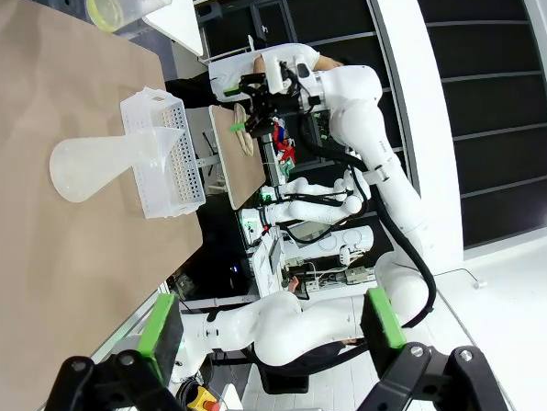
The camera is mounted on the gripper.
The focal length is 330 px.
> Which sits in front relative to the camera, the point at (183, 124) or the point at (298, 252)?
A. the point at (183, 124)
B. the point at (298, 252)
A.
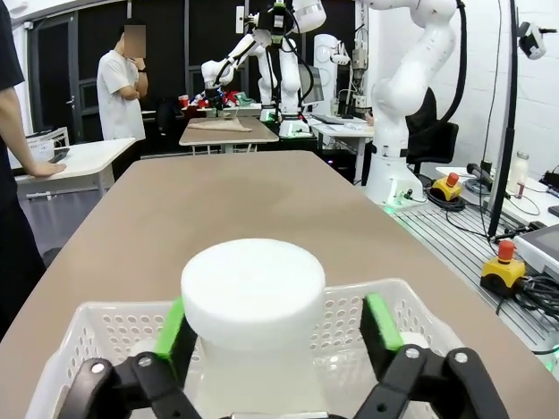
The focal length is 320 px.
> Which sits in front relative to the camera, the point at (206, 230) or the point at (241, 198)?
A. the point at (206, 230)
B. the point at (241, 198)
A.
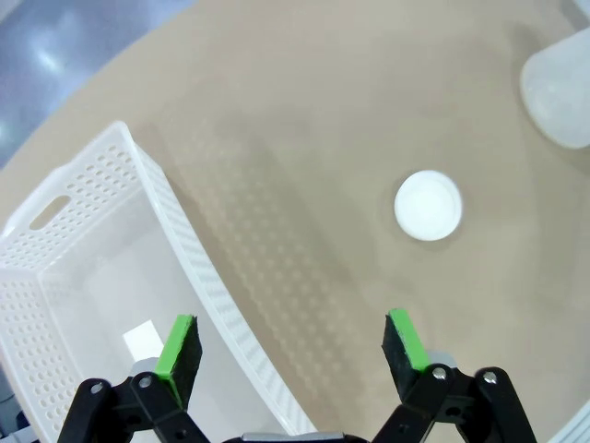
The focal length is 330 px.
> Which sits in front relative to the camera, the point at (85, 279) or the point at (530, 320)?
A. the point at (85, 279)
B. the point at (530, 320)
B.
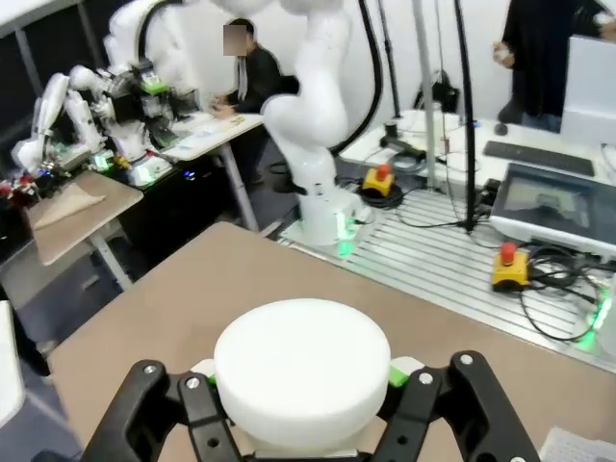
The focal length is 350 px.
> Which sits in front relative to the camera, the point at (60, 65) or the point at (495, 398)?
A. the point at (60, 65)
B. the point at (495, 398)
B.
